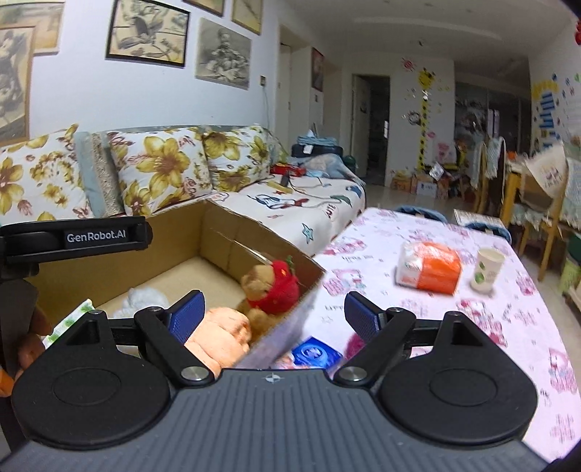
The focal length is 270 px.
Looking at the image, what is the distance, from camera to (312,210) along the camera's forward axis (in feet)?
3.943

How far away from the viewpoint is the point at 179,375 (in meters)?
0.054

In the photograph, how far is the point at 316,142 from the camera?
78.78 inches

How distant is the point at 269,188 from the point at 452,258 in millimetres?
1204

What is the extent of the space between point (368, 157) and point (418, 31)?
106.32 inches

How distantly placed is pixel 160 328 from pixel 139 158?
1.022m

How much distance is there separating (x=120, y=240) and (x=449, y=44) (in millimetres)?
4042

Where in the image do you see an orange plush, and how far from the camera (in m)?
[218,338], 0.226 m

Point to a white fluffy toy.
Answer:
[142, 300]

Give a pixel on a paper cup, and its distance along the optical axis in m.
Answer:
(487,271), 0.398 m

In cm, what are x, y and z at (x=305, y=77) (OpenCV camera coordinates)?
(34.6, -173.6, 273.8)

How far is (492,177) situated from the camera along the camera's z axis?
1.580 meters

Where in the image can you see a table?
(517, 339)

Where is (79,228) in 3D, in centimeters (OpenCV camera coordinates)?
(-8.5, 0.0, 9.5)

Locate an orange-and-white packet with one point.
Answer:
(429, 267)

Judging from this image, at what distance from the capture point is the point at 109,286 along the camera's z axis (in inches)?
11.22

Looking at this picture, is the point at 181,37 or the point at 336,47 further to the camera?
the point at 336,47

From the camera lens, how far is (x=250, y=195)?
138.3 cm

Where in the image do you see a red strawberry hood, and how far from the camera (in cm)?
(276, 287), 27.1 cm

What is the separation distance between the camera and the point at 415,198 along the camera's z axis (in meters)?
3.389

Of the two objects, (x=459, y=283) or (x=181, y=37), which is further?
(x=181, y=37)

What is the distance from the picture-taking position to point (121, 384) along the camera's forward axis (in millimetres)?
43

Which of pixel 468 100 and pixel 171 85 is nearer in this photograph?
pixel 171 85
